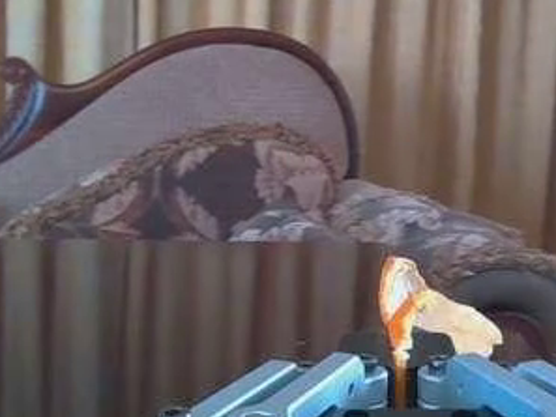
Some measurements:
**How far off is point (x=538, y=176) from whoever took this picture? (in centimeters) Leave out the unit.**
251.2

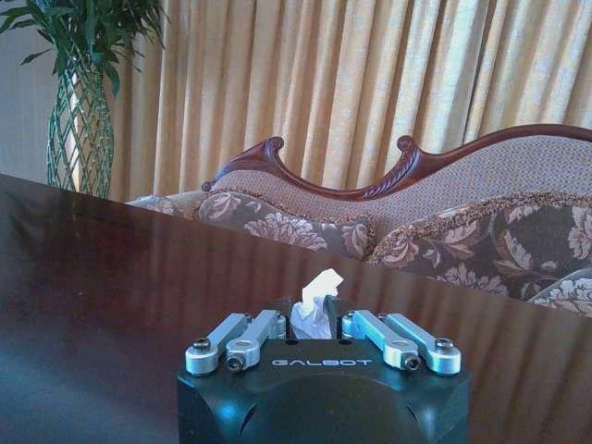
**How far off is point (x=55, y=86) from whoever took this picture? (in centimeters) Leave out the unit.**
240.6

